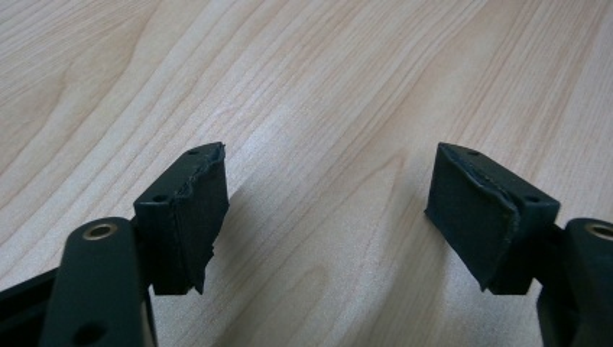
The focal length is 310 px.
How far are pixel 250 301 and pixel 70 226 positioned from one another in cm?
6.4

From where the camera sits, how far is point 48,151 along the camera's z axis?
0.112 m

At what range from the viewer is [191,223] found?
6.9cm

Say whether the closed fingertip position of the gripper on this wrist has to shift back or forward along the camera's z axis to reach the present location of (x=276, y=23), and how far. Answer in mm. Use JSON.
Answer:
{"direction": "forward", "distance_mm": 29}

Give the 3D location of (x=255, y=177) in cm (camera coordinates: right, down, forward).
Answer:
(-1.8, 0.1, 10.8)

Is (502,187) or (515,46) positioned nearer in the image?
(502,187)

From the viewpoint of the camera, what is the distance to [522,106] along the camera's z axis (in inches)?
4.80

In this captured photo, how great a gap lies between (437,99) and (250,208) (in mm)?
83

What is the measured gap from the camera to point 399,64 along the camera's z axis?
13.1cm

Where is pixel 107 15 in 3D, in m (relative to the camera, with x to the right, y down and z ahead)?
(-0.091, -0.073, 0.142)

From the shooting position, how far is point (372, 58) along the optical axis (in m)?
0.132

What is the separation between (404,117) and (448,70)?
0.107 ft

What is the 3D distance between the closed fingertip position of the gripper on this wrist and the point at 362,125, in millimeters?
24

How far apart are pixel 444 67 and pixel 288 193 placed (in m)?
0.085

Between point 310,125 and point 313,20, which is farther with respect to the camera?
point 313,20

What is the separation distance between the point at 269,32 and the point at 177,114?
0.181 ft

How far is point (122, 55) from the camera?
0.132 meters

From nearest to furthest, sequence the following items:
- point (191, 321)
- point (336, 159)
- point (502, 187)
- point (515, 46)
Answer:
1. point (502, 187)
2. point (191, 321)
3. point (336, 159)
4. point (515, 46)

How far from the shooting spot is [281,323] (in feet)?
0.292

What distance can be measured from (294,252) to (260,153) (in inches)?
1.45

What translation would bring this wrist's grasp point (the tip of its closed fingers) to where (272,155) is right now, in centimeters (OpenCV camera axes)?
(-2.2, -0.8, 0.0)

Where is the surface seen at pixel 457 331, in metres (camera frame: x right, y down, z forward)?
(0.043, 0.045, 0.088)

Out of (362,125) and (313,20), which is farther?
(313,20)

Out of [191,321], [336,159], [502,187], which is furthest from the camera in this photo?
[336,159]

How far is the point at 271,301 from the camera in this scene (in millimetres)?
91

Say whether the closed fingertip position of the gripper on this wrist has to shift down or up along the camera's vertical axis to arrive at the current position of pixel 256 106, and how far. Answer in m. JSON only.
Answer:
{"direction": "up", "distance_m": 0.028}

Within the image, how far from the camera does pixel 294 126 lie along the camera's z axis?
0.384ft
